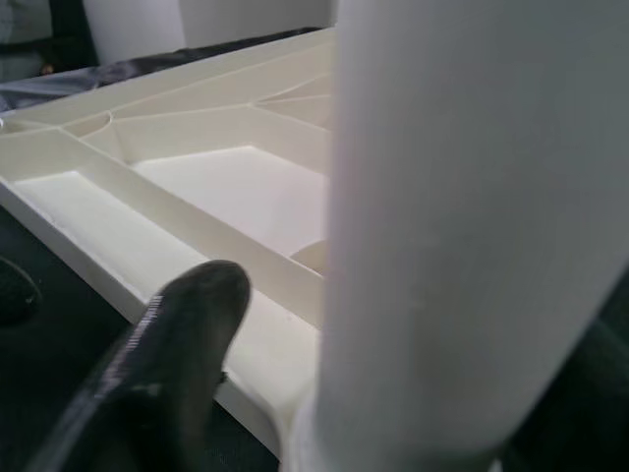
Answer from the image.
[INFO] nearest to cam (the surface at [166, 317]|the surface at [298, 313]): the surface at [166, 317]
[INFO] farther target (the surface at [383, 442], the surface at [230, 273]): the surface at [230, 273]
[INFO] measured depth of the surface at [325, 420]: 7.1cm
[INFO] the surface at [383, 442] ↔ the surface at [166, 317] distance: 4.1cm
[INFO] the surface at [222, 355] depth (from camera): 7.1cm
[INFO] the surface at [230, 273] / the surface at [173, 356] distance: 2.8cm
